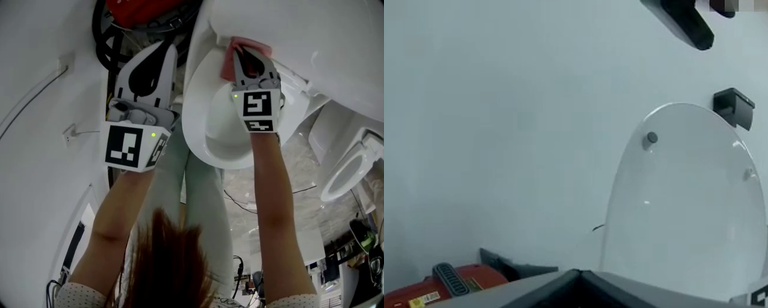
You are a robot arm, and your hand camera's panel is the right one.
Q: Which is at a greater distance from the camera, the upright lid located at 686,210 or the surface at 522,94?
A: The surface at 522,94.
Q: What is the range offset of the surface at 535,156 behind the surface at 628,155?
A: Approx. 325 mm.
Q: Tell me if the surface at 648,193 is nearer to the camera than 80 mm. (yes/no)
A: No.
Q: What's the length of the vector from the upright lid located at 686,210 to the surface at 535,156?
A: Approx. 423 mm.
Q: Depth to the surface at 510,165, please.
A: Approx. 512 mm.
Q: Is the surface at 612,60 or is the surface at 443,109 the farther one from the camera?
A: The surface at 612,60.
